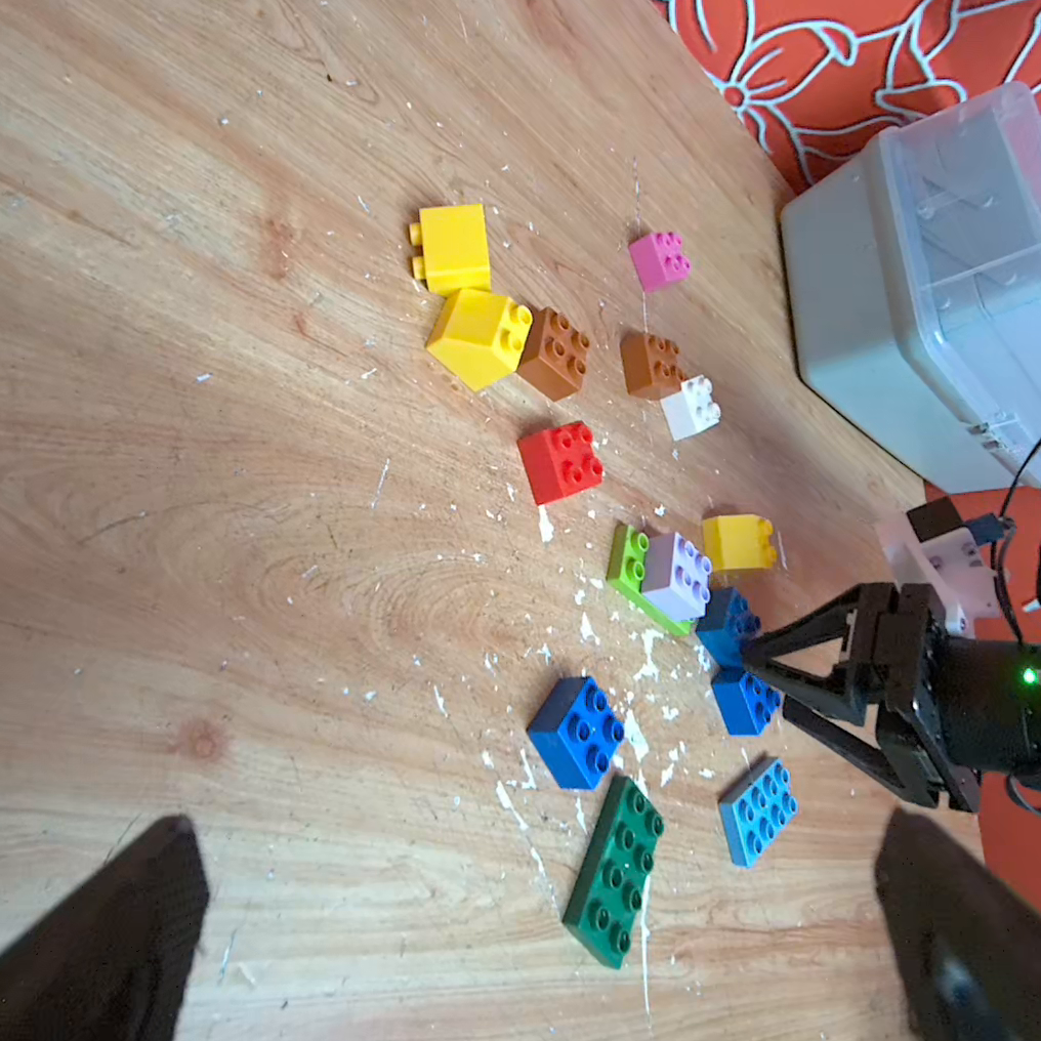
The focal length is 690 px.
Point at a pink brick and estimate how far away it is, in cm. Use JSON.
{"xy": [658, 252], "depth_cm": 45.2}
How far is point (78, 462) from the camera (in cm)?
20.3
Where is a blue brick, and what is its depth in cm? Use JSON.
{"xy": [575, 730], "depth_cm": 28.9}
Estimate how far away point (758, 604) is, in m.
0.468
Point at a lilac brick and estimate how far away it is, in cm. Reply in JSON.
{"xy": [678, 568], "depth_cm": 36.0}
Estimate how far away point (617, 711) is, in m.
0.343
